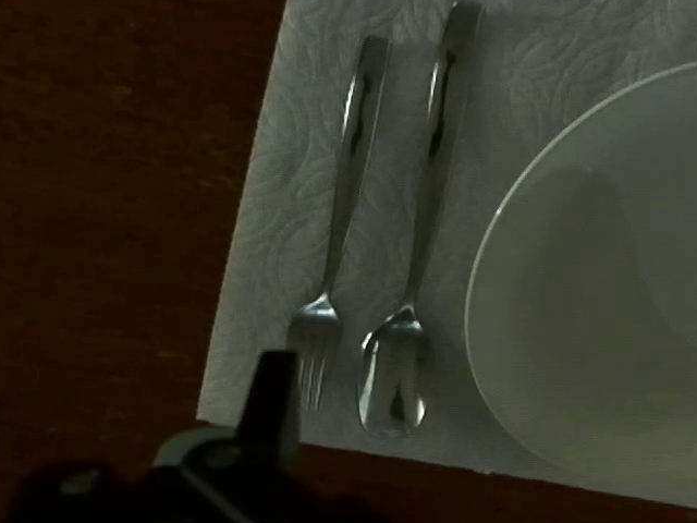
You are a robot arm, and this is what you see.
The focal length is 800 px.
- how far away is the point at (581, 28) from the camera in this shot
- About 33.7 centimeters.
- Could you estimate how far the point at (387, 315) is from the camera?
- About 38.8 centimeters.
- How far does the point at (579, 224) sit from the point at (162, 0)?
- About 20.3 centimeters.
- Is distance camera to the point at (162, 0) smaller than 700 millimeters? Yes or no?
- Yes.
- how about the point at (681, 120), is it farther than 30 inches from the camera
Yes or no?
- No.
